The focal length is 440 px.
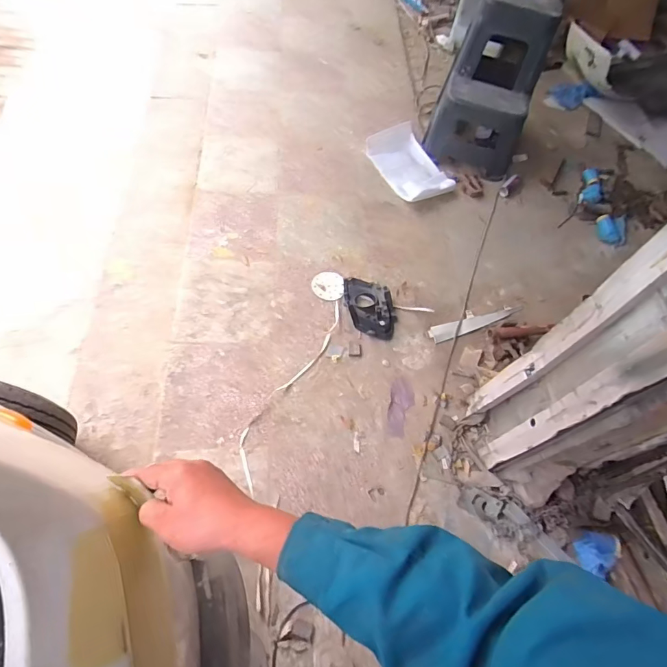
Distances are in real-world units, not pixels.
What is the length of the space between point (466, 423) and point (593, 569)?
1.837ft

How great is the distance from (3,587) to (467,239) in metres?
2.02

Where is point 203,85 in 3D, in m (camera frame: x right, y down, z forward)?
(-0.716, -1.366, 2.408)

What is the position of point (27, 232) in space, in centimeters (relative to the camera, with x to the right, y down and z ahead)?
(-139.3, -46.0, 198.8)

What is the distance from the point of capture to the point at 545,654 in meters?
0.30

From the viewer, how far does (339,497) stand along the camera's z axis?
1.44 m

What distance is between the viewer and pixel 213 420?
152.0 centimetres

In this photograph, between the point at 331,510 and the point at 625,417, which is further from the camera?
the point at 331,510

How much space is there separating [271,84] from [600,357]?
2.27m

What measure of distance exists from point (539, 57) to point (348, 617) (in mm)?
2410

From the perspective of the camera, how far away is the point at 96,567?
413mm

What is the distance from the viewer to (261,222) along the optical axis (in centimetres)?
199.1

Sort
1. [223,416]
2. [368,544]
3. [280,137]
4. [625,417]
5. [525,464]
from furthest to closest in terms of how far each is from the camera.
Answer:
[280,137], [223,416], [525,464], [625,417], [368,544]

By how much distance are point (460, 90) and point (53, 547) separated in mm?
2287

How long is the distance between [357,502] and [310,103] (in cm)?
207.1

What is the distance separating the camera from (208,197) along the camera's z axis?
2028mm

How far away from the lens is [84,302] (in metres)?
1.81

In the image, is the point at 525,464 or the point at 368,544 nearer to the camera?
the point at 368,544

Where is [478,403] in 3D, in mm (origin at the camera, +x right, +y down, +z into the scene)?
(512, 248, 1541)

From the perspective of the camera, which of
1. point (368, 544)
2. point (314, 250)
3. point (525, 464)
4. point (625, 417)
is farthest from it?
point (314, 250)

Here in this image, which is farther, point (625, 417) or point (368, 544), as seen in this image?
point (625, 417)

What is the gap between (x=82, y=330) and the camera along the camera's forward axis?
1.69 meters

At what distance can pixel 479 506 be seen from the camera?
1426mm
